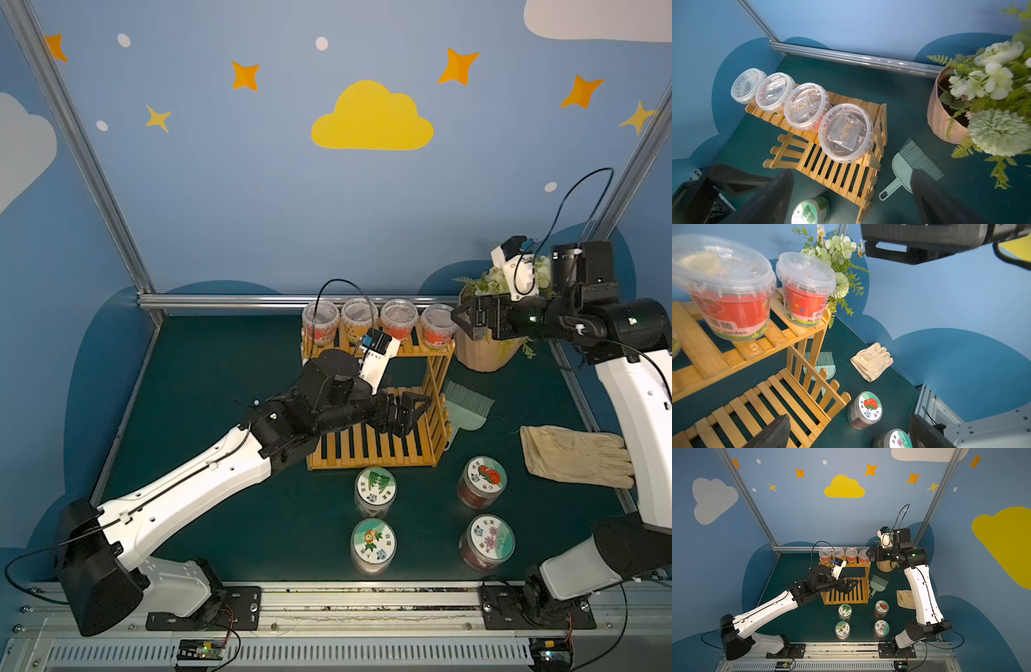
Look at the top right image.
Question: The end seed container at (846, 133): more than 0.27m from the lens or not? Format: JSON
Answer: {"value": false}

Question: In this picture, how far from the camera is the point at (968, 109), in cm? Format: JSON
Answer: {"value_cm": 26.1}

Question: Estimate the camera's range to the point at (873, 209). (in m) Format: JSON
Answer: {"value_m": 0.416}

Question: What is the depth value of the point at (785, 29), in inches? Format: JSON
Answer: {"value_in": 25.2}

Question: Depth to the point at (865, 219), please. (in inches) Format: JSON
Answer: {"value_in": 16.2}

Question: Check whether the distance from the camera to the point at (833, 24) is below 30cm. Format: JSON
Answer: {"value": false}

